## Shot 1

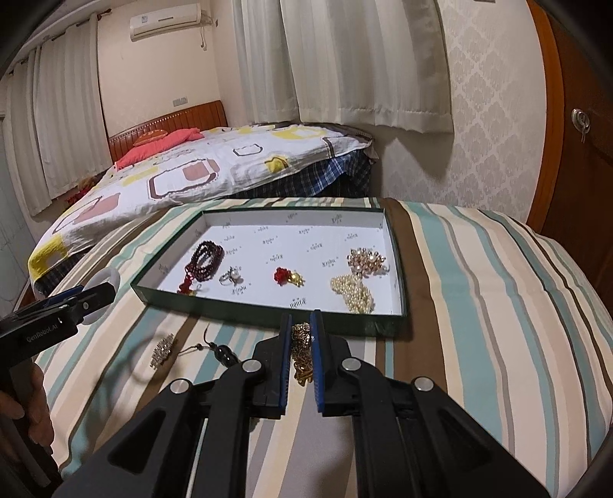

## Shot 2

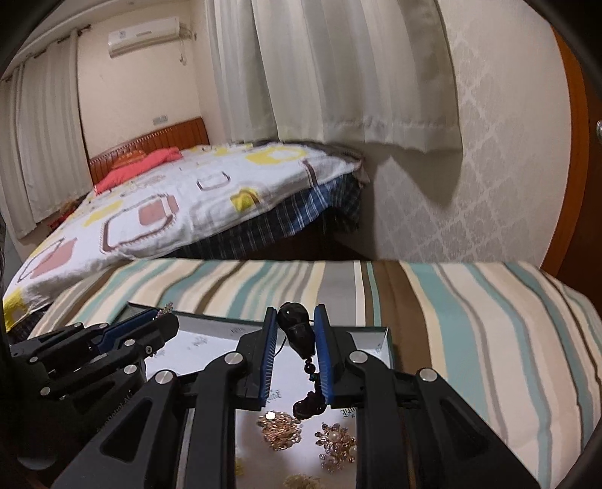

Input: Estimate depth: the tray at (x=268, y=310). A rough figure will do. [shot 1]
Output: about 8 in
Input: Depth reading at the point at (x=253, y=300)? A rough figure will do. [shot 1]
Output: about 10 in
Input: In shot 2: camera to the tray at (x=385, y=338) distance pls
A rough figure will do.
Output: about 7 in
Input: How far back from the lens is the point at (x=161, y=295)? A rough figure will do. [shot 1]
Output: about 10 in
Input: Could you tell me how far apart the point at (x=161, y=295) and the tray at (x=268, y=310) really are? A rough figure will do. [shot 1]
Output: about 6 in
